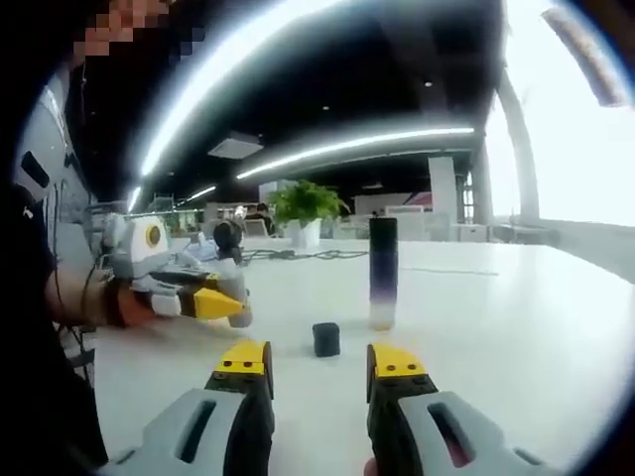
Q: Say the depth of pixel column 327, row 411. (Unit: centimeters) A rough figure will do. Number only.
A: 11
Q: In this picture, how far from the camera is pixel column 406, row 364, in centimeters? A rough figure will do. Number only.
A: 8
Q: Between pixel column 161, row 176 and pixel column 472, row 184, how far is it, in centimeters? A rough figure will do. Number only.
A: 758
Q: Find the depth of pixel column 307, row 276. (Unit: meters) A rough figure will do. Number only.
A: 0.47
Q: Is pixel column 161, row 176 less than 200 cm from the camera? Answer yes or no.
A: no
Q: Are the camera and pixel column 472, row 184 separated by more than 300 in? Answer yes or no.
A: no
